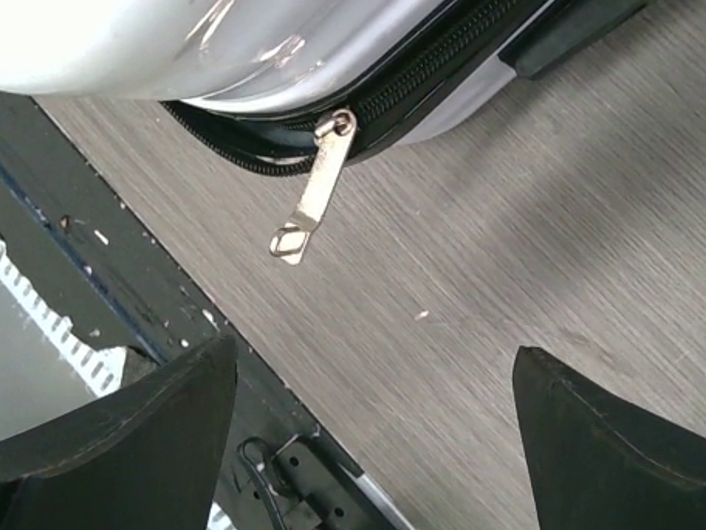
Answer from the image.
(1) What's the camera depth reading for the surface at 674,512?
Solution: 0.066 m
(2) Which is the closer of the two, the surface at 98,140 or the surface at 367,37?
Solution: The surface at 367,37
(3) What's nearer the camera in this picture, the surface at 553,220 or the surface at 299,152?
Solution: The surface at 299,152
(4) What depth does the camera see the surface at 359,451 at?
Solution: 0.352 m
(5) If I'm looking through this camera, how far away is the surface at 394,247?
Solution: 0.317 m
